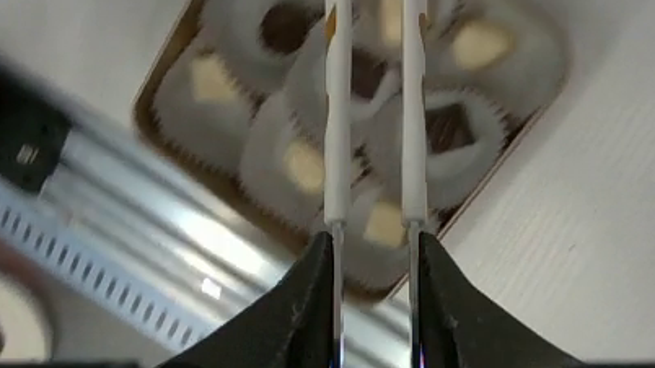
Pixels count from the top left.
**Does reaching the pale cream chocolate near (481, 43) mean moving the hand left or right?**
right

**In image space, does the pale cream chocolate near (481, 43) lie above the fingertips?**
yes

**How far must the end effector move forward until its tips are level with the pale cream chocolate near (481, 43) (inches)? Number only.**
7.4

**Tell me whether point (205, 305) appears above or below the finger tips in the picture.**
below

